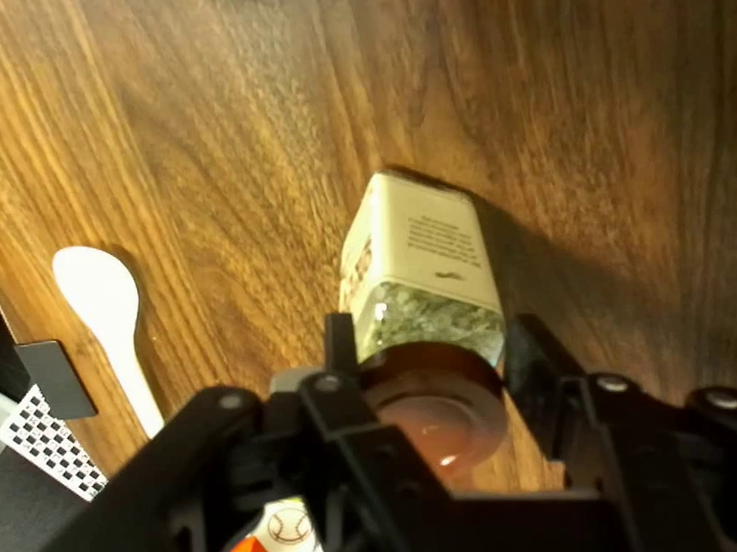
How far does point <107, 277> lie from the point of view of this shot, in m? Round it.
0.28 metres
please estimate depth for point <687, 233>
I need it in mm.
256 millimetres
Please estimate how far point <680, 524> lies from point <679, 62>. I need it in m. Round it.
0.19 metres
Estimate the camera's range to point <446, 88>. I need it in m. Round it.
0.24 metres
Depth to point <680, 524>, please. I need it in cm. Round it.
8 centimetres
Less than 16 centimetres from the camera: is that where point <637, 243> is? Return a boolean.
false
